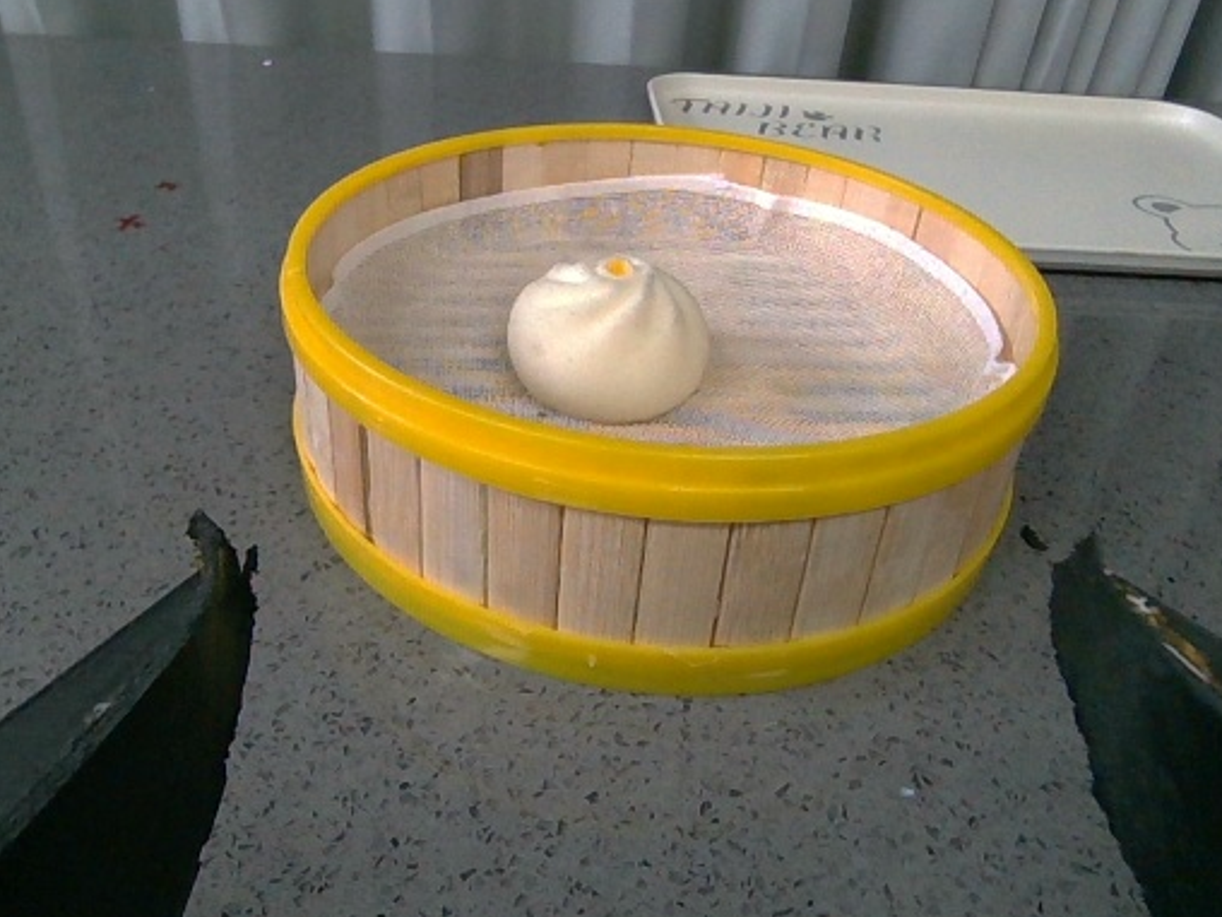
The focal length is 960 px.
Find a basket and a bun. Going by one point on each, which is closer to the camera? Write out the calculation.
Basket: pixel (484, 521), depth ≈ 20.9 cm
Bun: pixel (612, 335), depth ≈ 25.9 cm
Depths: 20.9 < 25.9
Closer to the camera: basket
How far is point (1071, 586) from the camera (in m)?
0.10
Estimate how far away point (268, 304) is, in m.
0.38
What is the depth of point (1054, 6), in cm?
68.3
